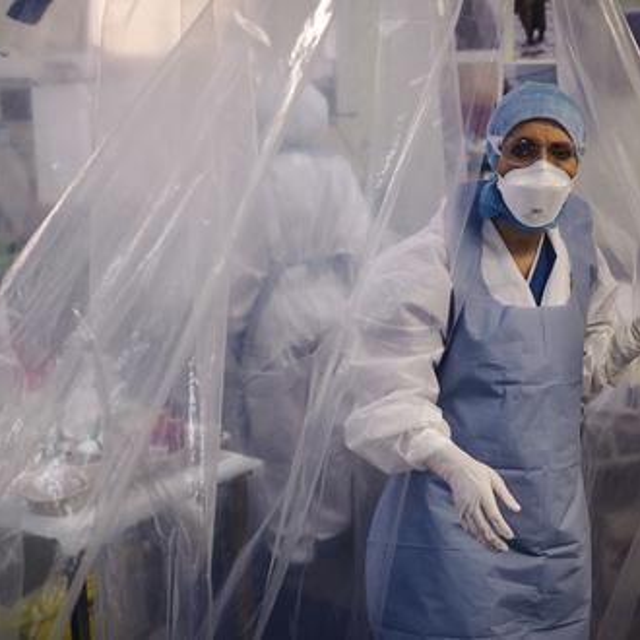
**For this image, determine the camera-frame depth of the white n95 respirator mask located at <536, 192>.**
3.28 meters.

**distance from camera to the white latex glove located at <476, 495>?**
3.16 meters.

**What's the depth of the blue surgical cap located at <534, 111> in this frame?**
3.28 meters.

